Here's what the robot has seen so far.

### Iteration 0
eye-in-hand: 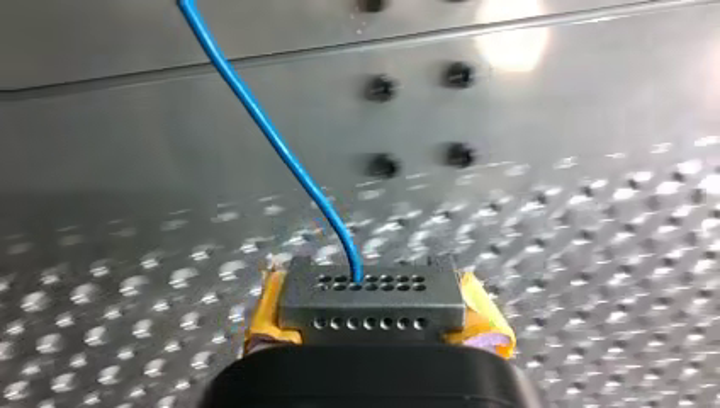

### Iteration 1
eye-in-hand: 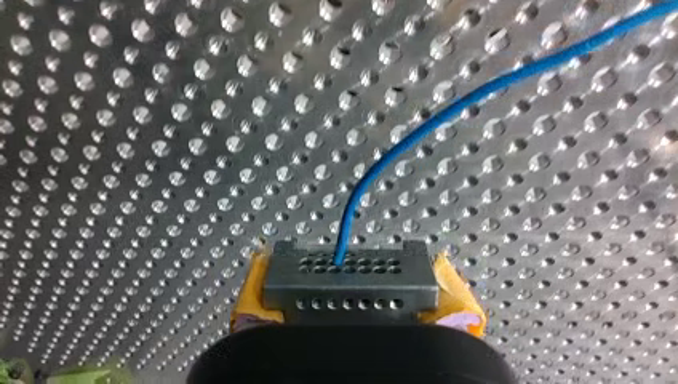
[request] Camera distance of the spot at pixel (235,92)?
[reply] 21.5 cm
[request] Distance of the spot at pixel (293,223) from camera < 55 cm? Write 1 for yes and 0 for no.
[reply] 1
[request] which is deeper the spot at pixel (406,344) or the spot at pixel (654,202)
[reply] the spot at pixel (654,202)
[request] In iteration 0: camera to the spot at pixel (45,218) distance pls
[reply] 19.8 cm
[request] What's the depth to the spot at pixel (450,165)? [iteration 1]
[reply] 22.5 cm
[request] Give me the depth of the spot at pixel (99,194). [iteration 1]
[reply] 27.4 cm
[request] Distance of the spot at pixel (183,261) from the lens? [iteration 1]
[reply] 30.8 cm
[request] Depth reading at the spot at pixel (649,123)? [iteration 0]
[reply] 20.8 cm
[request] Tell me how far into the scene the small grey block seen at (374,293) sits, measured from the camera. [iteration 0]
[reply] 11.5 cm
